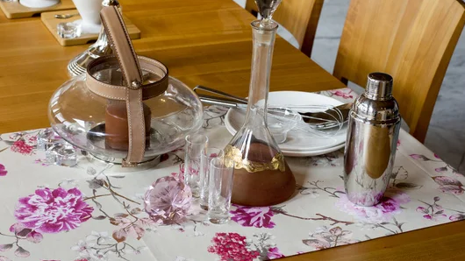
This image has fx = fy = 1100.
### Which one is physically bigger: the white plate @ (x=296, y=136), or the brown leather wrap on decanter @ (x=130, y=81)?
I think the brown leather wrap on decanter.

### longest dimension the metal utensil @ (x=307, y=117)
Looks like 0.30 m.

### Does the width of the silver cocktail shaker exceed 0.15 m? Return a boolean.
false

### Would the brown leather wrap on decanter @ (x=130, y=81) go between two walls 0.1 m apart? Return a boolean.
false

